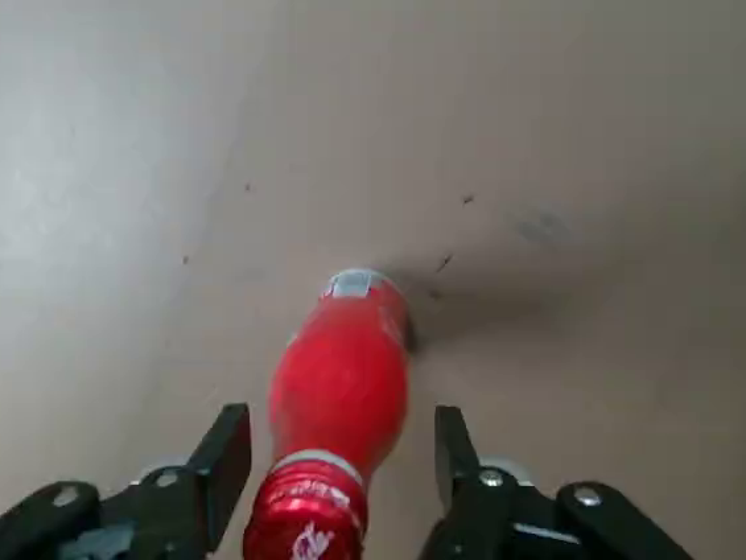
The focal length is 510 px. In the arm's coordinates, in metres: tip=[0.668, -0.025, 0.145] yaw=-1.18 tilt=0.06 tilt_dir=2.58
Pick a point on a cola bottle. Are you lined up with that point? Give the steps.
Cola bottle: pixel (341, 377)
Going straight down, the gripper lands at: (345, 424)
Error right in the image ≈ -0.002 m
Error up in the image ≈ 0.011 m
Image right, in the arm's axes = (cos(yaw), sin(yaw)) = (cos(-1.18), sin(-1.18)) = (0.381, -0.925)
Image up, in the arm's axes = (-sin(yaw), cos(yaw)) = (0.925, 0.381)
Move = error right × image right + error up × image up = -0.002 × (0.381, -0.925) + 0.011 × (0.925, 0.381) = (0.009, 0.006) m
Goal = tip + move = (0.668, -0.025) + (0.009, 0.006) = (0.677, -0.019) m
Length of the move = √(0.009² + 0.006²) = 0.011 m
Lined up (within 0.02 m)? 0.011 < 0.02, so yes
